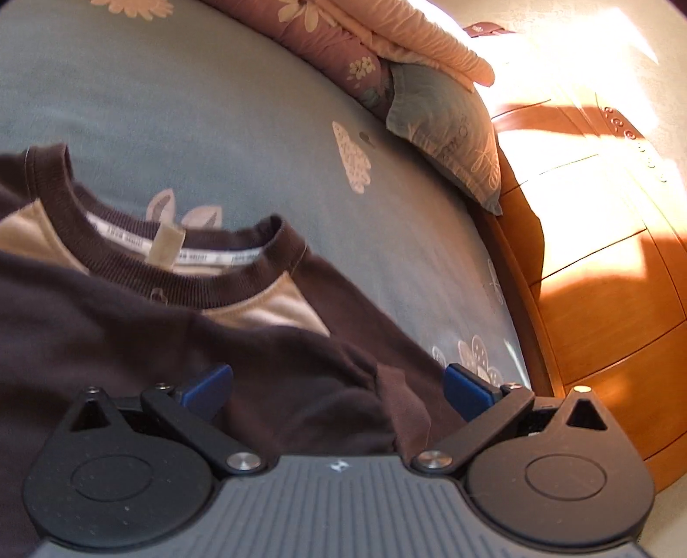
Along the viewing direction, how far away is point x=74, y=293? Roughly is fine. 11 cm.
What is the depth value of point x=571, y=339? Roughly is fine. 60 cm.
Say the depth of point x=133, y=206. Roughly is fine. 16 cm.
